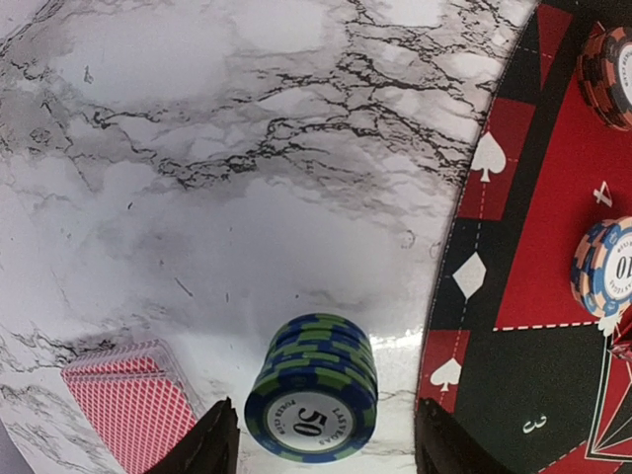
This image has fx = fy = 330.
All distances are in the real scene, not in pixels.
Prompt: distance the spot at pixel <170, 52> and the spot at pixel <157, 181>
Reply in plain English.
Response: A string stretched from the spot at pixel <170, 52> to the spot at pixel <157, 181> would measure 46 millimeters.

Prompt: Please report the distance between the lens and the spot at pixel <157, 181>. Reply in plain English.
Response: From the lens, the spot at pixel <157, 181> is about 107 millimeters away.

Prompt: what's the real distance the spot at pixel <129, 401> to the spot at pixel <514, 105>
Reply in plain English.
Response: Measured point to point, the spot at pixel <129, 401> and the spot at pixel <514, 105> are 184 millimeters apart.

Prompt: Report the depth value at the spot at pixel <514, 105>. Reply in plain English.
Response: From the lens, the spot at pixel <514, 105> is about 95 millimeters away.

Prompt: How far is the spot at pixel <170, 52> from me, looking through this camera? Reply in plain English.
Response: The range from the camera to the spot at pixel <170, 52> is 95 millimeters.

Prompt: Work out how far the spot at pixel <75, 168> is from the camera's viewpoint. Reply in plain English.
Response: The range from the camera to the spot at pixel <75, 168> is 106 millimeters.

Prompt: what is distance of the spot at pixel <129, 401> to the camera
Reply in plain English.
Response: From where the picture was taken, the spot at pixel <129, 401> is about 111 millimeters away.

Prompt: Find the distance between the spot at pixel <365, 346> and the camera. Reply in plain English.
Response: The camera is separated from the spot at pixel <365, 346> by 111 millimeters.

